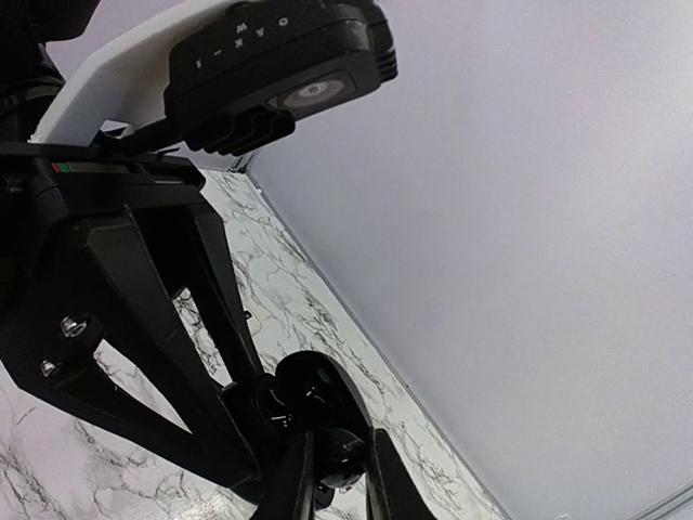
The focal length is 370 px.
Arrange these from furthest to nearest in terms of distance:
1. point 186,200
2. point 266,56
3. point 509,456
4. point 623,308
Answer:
point 509,456 → point 623,308 → point 186,200 → point 266,56

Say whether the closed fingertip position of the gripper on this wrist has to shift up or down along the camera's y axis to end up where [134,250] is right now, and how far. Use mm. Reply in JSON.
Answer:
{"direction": "up", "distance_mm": 53}

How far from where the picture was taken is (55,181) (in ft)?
0.218

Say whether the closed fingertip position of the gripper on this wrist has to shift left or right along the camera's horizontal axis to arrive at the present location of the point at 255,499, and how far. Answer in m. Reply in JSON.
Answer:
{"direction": "left", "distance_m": 0.027}

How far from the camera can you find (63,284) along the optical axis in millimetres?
70

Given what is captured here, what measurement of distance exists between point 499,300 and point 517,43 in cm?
47.9

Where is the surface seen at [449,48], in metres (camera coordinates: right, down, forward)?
(0.222, -0.411, 0.632)

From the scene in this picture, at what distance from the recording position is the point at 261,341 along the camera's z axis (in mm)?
528

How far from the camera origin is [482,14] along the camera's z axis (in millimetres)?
588

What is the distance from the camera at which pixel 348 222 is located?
769 mm

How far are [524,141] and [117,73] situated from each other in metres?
0.650

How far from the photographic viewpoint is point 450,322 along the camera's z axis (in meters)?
0.663

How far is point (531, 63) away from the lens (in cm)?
55.2

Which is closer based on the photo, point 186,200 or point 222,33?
point 222,33

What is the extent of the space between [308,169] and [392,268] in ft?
0.968

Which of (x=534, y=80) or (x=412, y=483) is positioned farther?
(x=534, y=80)

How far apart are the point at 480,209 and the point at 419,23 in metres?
0.412

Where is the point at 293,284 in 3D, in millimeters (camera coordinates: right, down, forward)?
(-79, 49, 683)

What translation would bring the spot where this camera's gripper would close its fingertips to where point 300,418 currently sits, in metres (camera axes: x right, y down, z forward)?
(-0.012, -0.003, 0.012)

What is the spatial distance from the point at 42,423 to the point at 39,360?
0.944ft

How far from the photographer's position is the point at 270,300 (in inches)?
23.86

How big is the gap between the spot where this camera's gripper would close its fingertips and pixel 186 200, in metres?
0.087

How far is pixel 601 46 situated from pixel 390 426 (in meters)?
0.766

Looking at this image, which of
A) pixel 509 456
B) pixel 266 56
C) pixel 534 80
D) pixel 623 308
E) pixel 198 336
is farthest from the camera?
pixel 509 456

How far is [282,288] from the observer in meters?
0.652

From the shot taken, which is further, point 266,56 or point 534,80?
point 534,80

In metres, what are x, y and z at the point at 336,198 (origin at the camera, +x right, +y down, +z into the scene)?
(-0.001, -0.124, 0.784)
